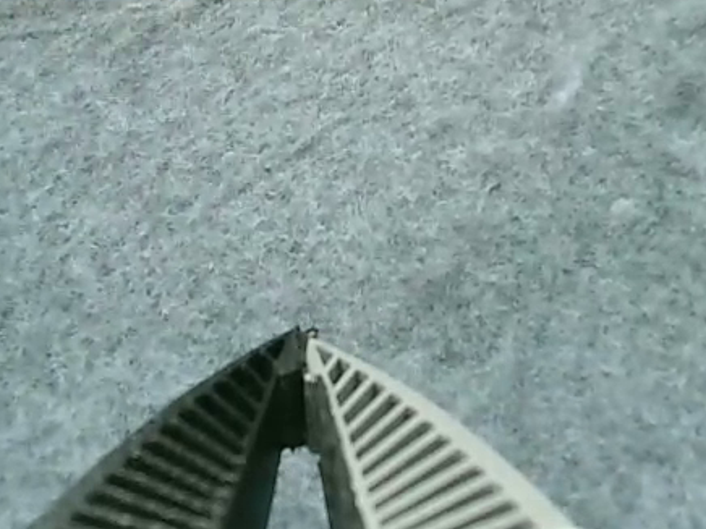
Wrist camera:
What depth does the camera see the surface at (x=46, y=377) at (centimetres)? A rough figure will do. About 17 centimetres.
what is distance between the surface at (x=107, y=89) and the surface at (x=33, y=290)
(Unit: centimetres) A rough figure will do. About 5 centimetres.
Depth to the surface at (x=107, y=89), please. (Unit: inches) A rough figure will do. About 7 inches.
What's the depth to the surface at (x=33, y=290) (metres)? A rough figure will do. About 0.18 metres.
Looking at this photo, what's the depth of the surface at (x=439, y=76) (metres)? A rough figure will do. About 0.16 metres.
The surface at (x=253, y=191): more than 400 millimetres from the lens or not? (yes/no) No.
